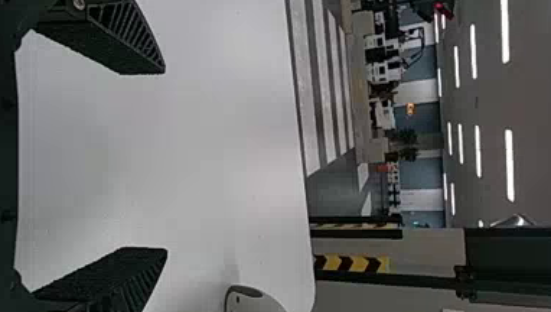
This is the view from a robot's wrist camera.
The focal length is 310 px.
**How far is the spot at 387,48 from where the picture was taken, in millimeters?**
9043 millimeters.

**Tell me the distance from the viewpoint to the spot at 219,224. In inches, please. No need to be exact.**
13 inches.

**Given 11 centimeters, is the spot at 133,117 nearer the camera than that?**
Nope.

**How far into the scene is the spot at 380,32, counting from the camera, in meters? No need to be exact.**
8.36 meters.

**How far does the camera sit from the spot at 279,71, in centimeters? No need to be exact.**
52 centimeters.

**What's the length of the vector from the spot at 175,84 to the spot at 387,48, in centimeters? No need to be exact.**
986 centimeters.

